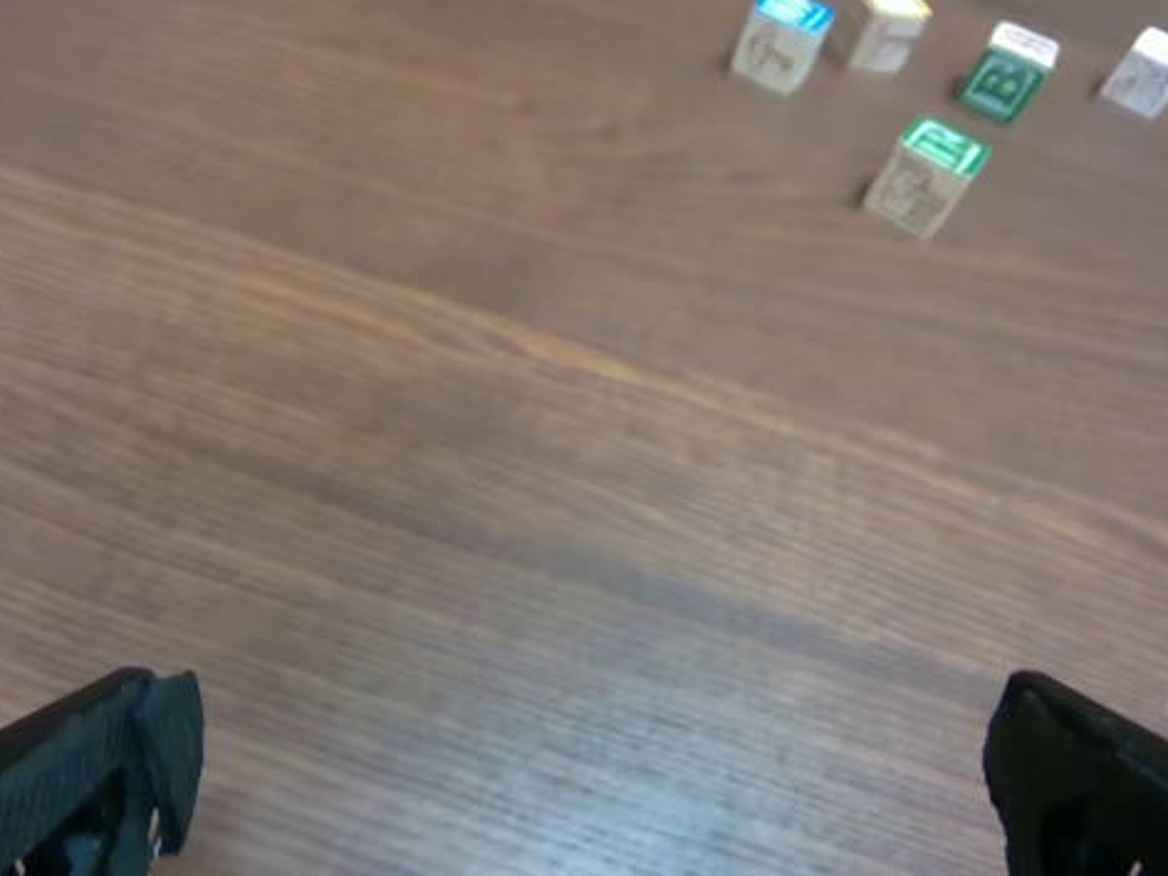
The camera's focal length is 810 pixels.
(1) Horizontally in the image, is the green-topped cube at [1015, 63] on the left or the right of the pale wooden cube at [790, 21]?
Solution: right
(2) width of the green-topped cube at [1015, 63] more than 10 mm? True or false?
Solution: True.
